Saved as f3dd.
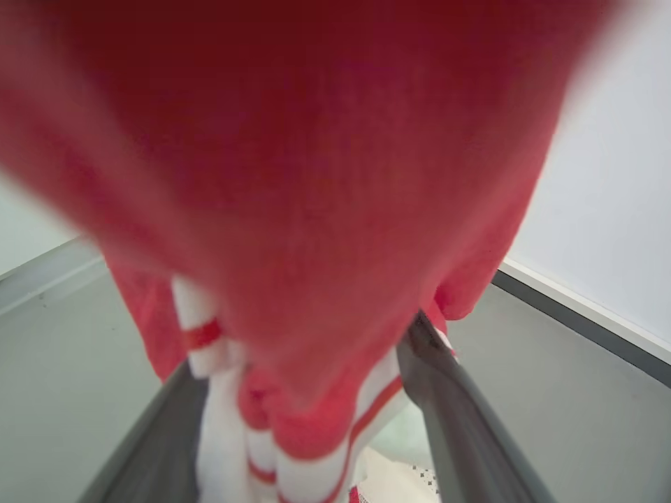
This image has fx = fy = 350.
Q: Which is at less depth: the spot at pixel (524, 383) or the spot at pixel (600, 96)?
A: spot at pixel (600, 96)
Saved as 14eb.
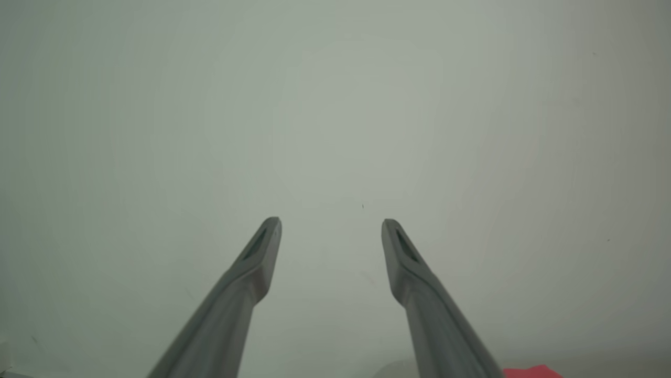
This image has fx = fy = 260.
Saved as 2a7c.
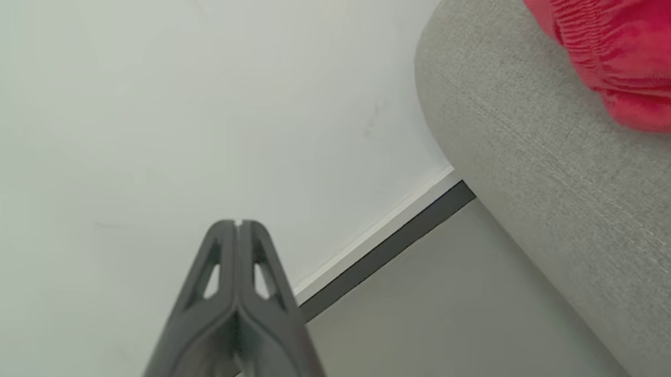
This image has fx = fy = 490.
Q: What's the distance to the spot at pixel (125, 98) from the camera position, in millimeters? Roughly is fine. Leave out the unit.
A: 563
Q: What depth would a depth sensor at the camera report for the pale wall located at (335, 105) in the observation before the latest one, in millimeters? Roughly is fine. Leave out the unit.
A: 545
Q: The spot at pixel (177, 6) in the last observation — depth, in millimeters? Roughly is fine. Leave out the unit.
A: 527
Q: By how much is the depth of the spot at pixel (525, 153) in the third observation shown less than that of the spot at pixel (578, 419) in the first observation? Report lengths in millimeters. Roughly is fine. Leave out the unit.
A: 147
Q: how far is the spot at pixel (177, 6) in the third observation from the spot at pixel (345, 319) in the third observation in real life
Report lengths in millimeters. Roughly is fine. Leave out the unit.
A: 525
